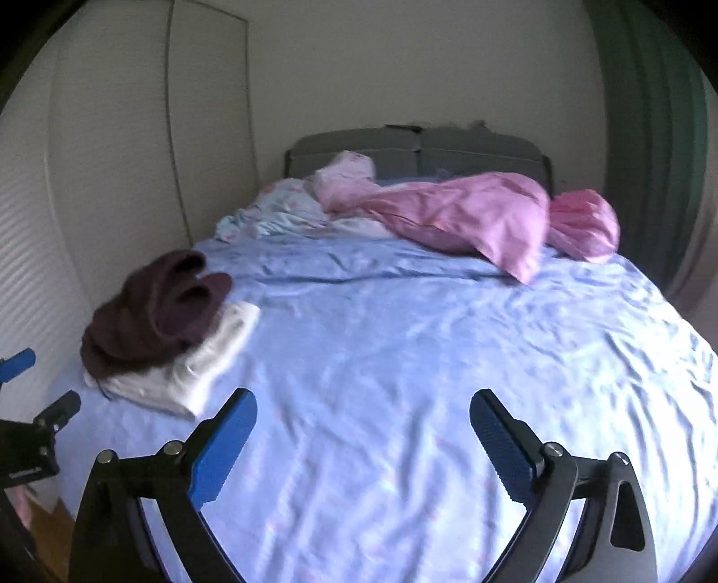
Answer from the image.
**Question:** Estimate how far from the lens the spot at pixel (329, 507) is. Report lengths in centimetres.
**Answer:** 22.6 centimetres.

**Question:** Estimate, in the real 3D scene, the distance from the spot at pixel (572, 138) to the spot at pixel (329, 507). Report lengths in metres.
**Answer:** 2.469 metres.

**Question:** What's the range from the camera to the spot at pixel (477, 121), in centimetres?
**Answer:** 153.6 centimetres.

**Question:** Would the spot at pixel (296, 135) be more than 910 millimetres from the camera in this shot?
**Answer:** Yes.

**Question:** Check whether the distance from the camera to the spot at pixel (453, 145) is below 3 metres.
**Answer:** Yes.

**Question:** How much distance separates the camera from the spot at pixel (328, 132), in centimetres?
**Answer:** 170.4 centimetres.

